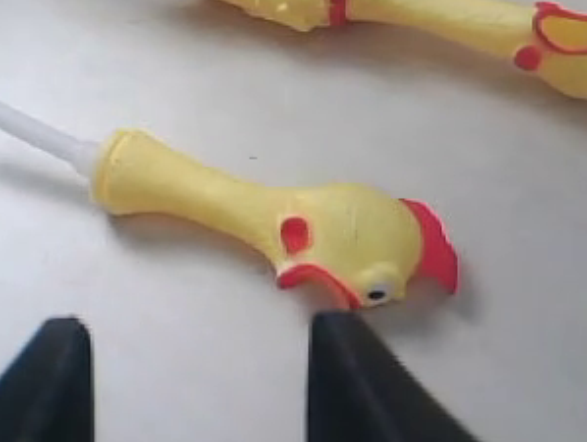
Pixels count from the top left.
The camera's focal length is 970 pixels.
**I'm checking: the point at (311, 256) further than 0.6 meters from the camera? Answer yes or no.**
no

